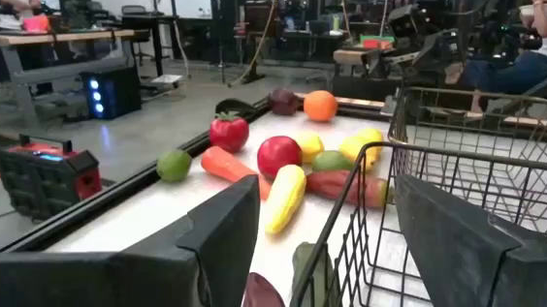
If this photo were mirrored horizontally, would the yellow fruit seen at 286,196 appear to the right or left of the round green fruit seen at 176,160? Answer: Left
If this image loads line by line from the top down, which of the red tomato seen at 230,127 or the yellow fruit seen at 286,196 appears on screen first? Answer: The red tomato
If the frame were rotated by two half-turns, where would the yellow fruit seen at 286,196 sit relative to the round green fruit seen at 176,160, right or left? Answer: Right
